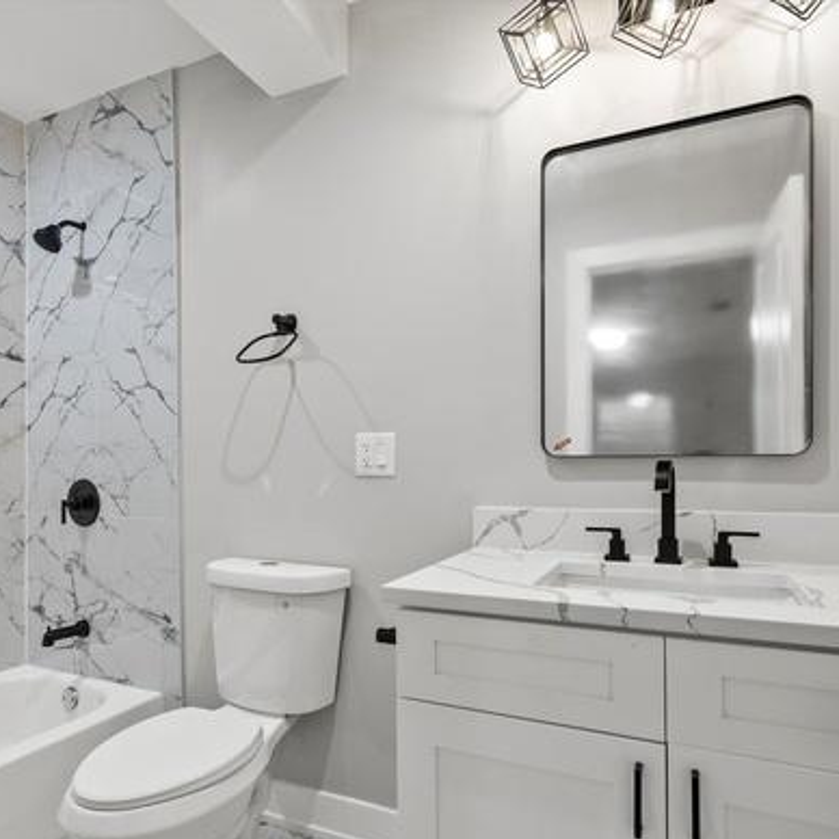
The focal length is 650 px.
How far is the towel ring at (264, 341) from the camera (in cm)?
192.7
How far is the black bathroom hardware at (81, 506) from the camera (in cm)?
227.0
